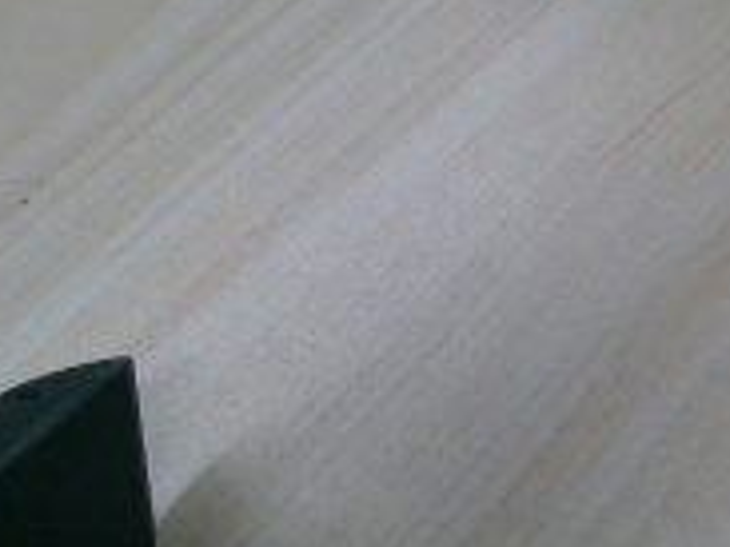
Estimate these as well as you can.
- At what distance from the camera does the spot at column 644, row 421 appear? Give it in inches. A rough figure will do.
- 4 inches
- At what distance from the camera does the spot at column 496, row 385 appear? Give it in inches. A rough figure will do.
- 4 inches
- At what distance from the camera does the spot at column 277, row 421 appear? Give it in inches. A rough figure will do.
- 4 inches
